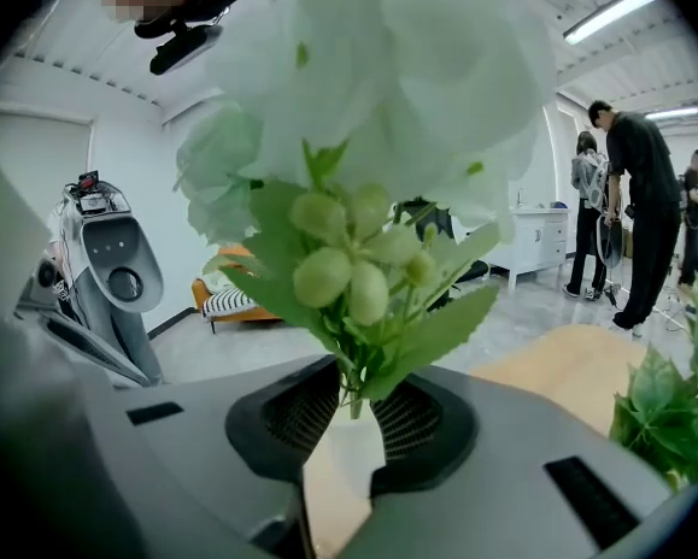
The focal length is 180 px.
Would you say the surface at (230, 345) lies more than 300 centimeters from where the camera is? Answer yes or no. no
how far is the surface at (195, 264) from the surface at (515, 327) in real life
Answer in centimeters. 324.4 centimeters
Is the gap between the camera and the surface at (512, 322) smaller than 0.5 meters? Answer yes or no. no
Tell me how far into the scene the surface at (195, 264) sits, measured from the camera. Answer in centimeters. 188.4 centimeters
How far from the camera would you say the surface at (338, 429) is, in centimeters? 67.9 centimeters
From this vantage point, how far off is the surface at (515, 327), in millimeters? 1005 millimeters
